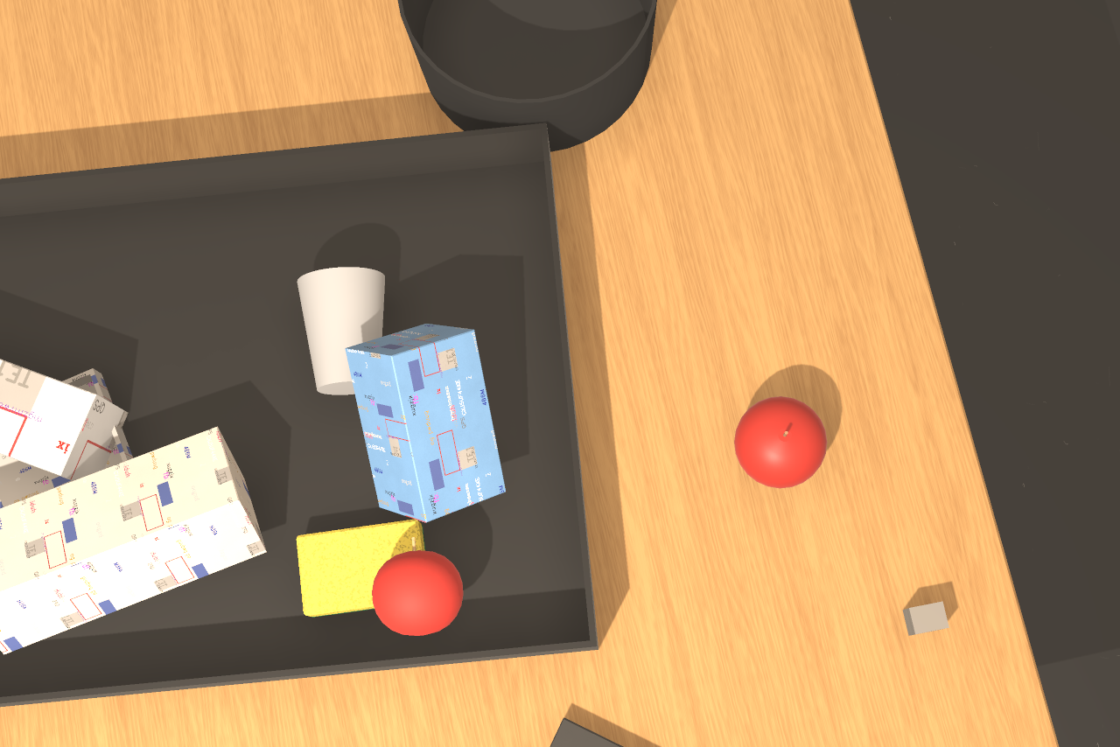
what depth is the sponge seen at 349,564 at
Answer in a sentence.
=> It's roughly 115.2 centimeters from the lens.
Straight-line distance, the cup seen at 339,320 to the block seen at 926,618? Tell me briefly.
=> About 49.4 centimeters apart.
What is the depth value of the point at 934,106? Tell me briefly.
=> Depth: 223.7 centimeters.
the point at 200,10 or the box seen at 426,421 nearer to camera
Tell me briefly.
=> Looks like the box seen at 426,421.
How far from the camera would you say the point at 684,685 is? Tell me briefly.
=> About 115.5 centimeters from the camera.
